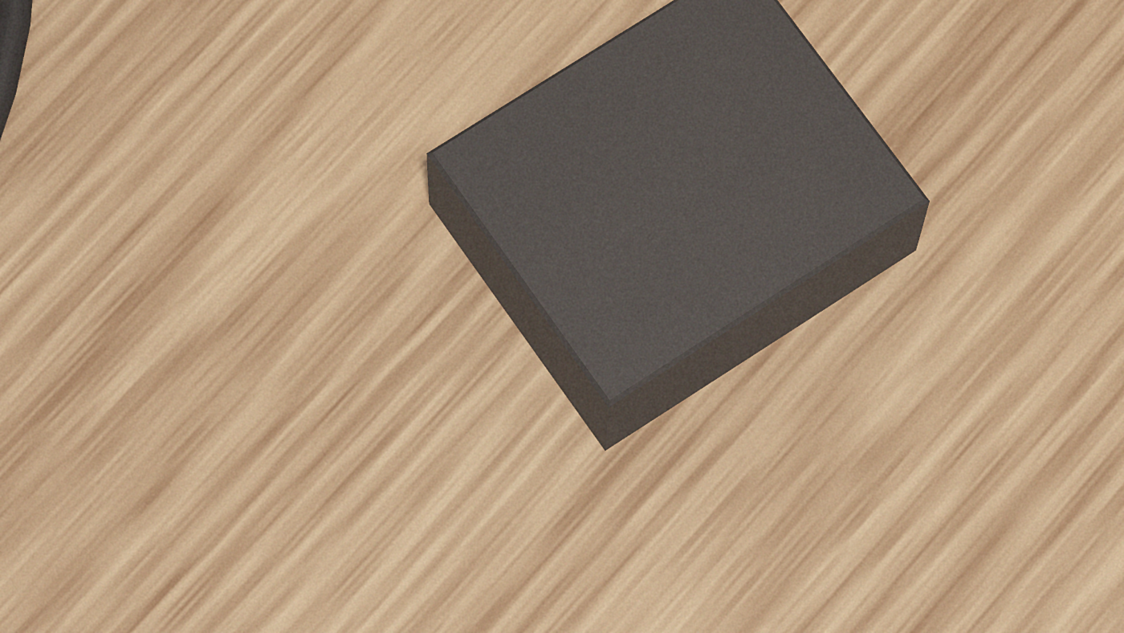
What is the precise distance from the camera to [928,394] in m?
0.733

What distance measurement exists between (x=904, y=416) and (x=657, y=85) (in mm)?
76

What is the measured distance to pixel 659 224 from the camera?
2.345ft

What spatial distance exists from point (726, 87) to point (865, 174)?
0.098ft

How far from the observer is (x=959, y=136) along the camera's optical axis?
751 millimetres

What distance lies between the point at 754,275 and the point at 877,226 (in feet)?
0.080

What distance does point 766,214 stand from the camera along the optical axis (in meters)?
0.716

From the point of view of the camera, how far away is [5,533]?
0.722 meters

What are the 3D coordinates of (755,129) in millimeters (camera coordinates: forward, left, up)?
(721, -35, 34)

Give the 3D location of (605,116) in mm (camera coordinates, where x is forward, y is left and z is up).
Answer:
(722, -8, 36)

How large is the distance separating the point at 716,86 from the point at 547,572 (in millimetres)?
94

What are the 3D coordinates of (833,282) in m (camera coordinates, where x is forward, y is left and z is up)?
(0.725, -0.050, 0.006)

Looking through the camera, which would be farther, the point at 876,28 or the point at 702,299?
the point at 876,28

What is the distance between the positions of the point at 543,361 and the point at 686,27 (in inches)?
2.63

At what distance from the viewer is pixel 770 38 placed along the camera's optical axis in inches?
28.64

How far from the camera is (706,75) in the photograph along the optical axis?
2.378ft

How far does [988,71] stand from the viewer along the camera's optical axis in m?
0.755

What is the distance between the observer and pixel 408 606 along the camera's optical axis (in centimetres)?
71.8

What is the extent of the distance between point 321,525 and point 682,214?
87 mm

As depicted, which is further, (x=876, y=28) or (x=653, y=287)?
(x=876, y=28)
